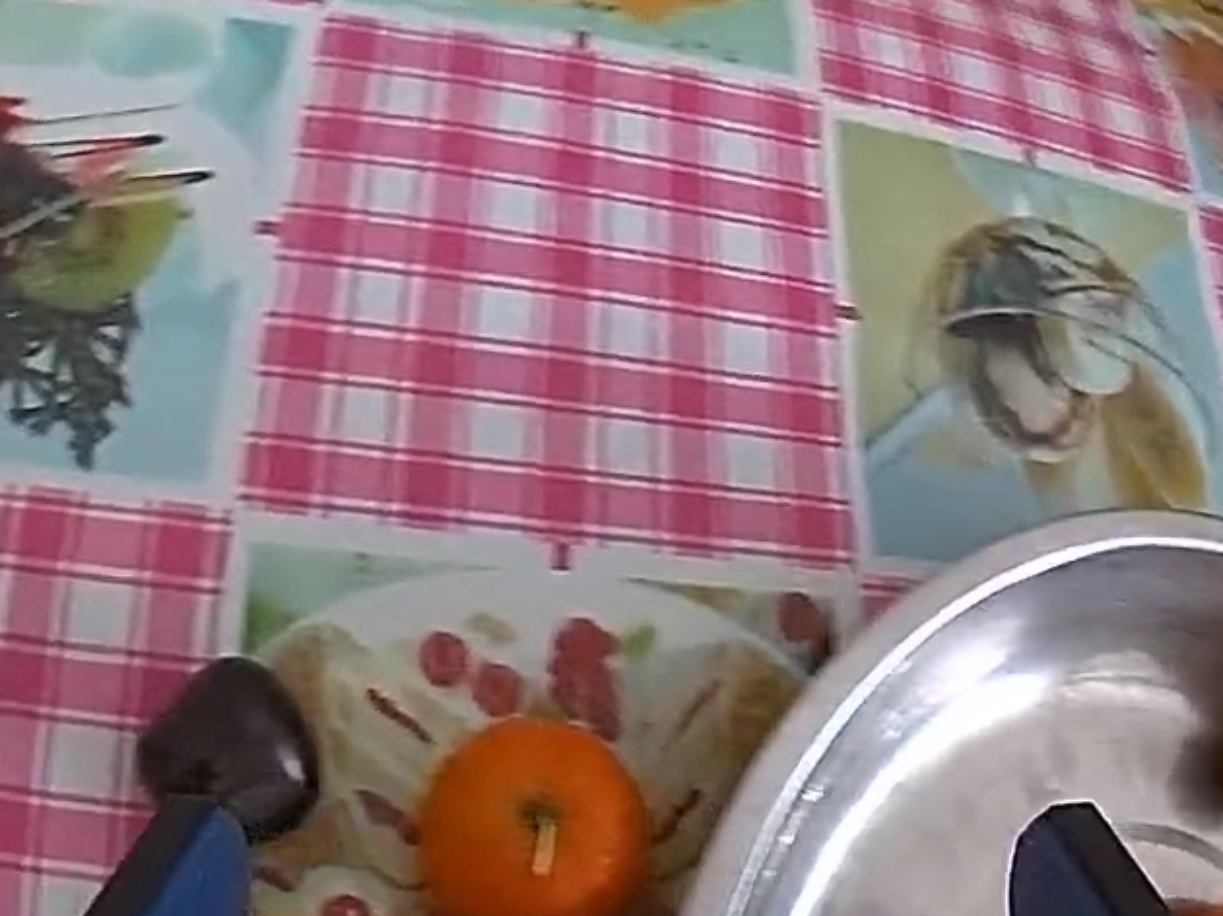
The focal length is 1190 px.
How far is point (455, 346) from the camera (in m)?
0.236
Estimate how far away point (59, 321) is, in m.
0.215
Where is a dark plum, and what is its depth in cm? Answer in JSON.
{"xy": [224, 742], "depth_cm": 17.4}
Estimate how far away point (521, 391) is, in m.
0.236
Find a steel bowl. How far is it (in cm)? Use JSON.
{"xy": [802, 788], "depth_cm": 18.8}
